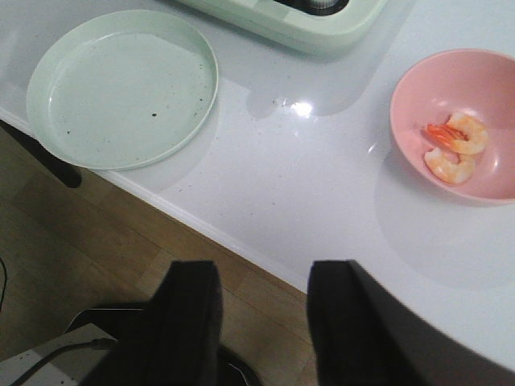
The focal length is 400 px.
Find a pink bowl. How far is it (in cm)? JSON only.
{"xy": [471, 82], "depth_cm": 33.9}
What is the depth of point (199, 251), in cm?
117.9
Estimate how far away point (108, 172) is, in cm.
36.6
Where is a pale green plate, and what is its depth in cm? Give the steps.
Location: (122, 92)
Opposite edges: (28, 89), (216, 89)
Size in pixels = 216 - 28 = 188 px
Physical size ~ 18.4 cm
Distance = focal length * physical size / size in pixels = 400 * 18.4 / 188 = 39.1 cm
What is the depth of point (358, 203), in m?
0.34
